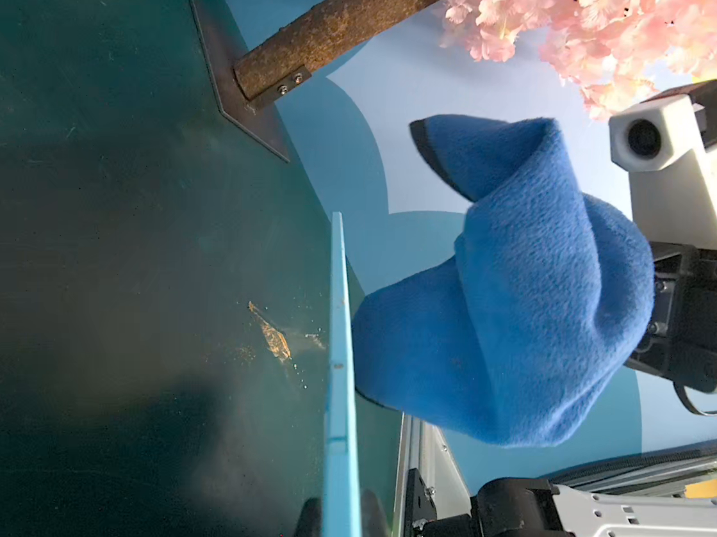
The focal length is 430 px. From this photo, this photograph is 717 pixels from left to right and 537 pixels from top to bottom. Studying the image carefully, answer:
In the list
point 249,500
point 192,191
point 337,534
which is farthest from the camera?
point 192,191

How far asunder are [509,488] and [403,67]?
49.2 centimetres

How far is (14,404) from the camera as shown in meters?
0.16

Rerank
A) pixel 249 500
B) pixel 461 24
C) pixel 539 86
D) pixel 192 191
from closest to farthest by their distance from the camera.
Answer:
pixel 249 500, pixel 192 191, pixel 461 24, pixel 539 86

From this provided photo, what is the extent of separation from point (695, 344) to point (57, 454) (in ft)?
1.00

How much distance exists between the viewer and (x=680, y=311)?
0.23 metres

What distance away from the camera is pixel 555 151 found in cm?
14.6

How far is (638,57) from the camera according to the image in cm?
40.7

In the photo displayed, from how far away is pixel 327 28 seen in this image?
17.44 inches

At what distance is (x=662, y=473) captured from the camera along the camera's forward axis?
69.1 cm

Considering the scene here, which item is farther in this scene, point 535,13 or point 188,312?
point 535,13

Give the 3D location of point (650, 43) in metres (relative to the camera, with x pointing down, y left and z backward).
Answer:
(-0.189, -0.260, -0.394)

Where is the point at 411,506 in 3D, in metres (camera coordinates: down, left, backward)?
(0.252, -0.059, -0.497)

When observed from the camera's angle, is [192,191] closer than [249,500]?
No

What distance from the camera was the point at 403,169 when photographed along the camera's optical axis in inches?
24.68

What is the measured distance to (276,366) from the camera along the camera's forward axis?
34.8 centimetres

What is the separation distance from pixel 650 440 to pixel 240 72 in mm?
795

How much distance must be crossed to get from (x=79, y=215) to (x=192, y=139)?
0.488 feet

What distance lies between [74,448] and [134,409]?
1.35 inches

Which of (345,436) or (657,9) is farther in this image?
(657,9)

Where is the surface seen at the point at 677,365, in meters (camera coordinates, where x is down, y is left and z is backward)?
(0.048, -0.167, -0.235)

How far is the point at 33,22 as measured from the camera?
23.3 centimetres

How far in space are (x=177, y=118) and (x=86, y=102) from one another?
0.09 metres
